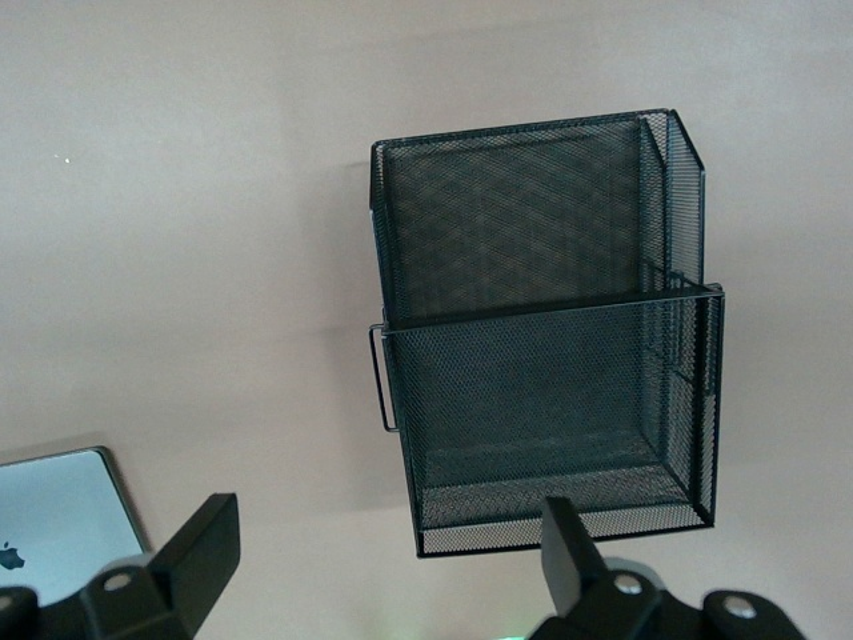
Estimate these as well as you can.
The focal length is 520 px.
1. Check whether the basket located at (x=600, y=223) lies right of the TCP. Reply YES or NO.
YES.
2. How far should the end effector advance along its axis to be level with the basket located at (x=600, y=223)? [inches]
13.7 in.
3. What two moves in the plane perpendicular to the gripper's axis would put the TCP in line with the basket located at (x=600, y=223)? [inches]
7.0 in to the right / 4.6 in up.
